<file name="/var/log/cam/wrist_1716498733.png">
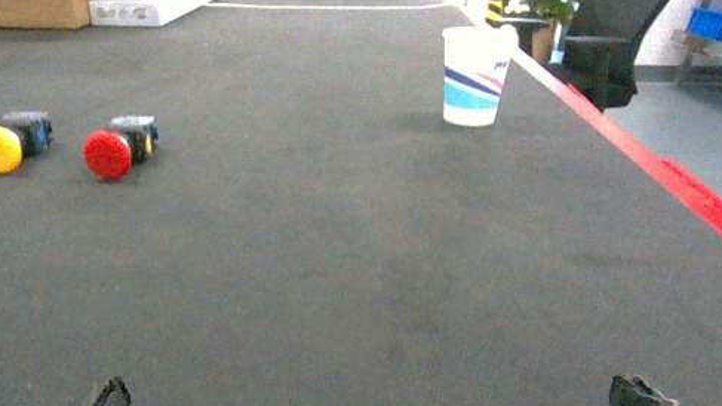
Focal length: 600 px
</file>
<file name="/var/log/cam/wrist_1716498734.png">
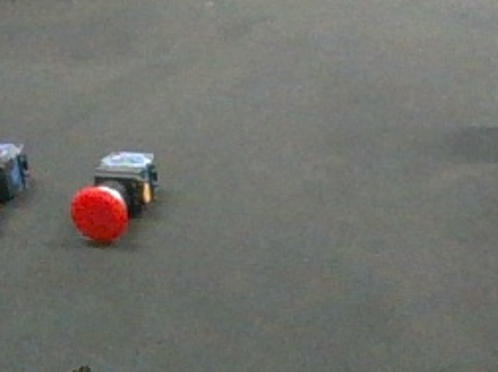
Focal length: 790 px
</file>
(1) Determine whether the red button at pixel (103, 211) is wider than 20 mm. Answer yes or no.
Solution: Yes.
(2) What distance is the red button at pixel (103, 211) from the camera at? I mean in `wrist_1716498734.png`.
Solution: 527 mm.
